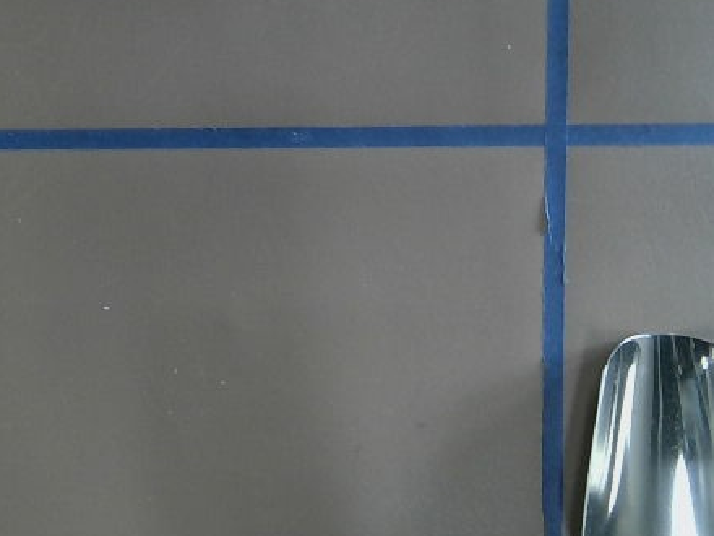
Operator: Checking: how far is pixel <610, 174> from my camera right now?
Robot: Pixel <610, 174> appears at a camera distance of 35.8 cm.
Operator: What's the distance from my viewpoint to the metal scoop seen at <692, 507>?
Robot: The range from the camera to the metal scoop seen at <692, 507> is 34.6 cm.
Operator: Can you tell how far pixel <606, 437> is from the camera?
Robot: The distance from the camera to pixel <606, 437> is 35.2 cm.
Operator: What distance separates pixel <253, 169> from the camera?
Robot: Pixel <253, 169> lies at roughly 36.3 cm from the camera.
